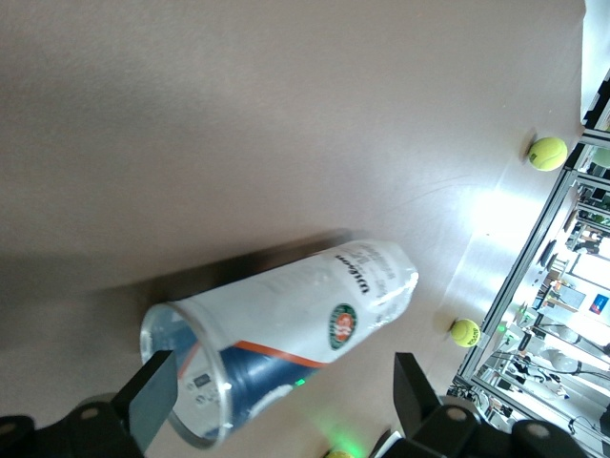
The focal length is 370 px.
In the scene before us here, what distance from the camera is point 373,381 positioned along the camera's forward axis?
58.9 cm

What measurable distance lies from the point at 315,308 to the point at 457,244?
0.49 meters

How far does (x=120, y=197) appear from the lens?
0.543 ft

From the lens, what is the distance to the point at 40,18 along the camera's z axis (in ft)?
0.40

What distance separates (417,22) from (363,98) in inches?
3.10

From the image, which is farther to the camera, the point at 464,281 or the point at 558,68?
the point at 464,281

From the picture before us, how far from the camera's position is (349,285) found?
0.812 ft

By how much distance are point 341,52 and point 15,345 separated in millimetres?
232

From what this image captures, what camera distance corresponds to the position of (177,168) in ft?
0.59

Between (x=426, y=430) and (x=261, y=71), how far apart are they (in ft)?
0.58

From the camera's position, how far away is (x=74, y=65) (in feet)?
0.44

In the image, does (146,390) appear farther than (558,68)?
No

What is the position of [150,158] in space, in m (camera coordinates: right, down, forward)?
(-0.072, -0.034, 0.168)

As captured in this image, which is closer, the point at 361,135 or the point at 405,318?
the point at 361,135

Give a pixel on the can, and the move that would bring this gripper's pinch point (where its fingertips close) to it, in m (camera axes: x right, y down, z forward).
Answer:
[287, 329], offset (-0.001, -0.010, 0.035)

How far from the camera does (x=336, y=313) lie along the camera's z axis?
0.23 metres

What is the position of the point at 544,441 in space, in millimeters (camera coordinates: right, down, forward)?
(59, 52, 92)

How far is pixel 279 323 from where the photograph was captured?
0.645 feet
